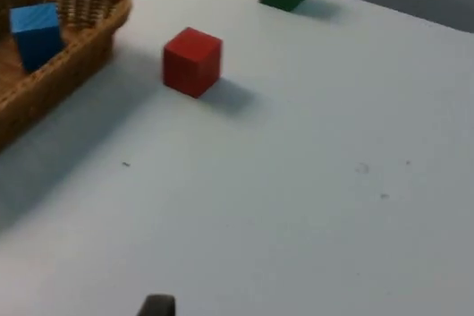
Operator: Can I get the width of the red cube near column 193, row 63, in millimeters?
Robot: About 71 mm.
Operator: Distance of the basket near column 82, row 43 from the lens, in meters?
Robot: 0.577 m from the camera.
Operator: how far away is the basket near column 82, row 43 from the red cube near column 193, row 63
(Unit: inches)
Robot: I get 4.7 in.
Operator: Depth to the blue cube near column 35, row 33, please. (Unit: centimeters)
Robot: The blue cube near column 35, row 33 sits about 59.7 cm away.
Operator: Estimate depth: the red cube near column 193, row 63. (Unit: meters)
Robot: It's about 0.585 m away.
